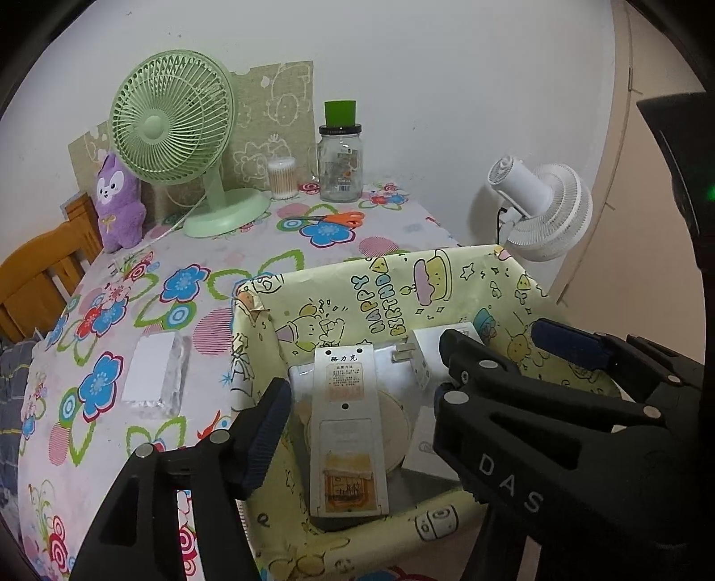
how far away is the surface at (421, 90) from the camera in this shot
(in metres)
Approximately 0.456 metres.
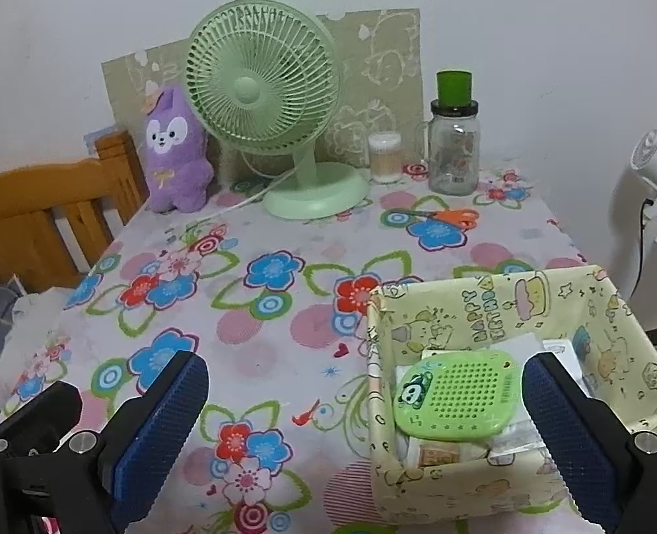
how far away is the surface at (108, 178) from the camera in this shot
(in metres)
Approximately 0.722 metres.
